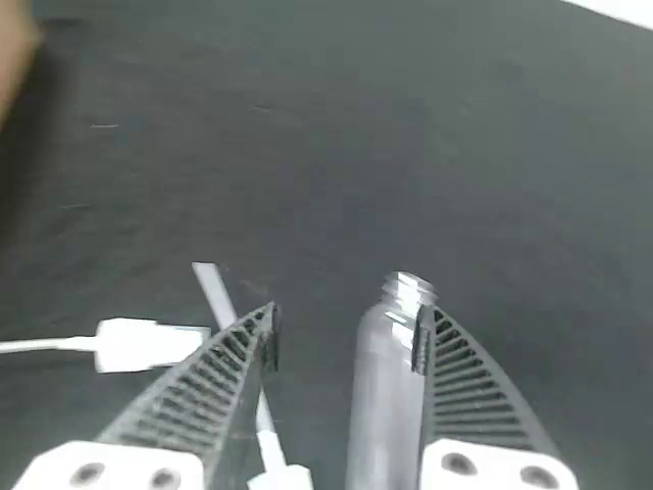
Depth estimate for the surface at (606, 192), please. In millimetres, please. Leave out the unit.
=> 302
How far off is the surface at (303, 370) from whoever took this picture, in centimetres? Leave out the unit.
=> 22.6
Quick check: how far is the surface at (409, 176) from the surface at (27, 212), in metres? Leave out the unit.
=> 0.207
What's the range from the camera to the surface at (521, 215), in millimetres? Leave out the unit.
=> 283
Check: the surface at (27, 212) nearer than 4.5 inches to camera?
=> No.
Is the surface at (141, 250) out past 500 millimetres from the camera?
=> No.
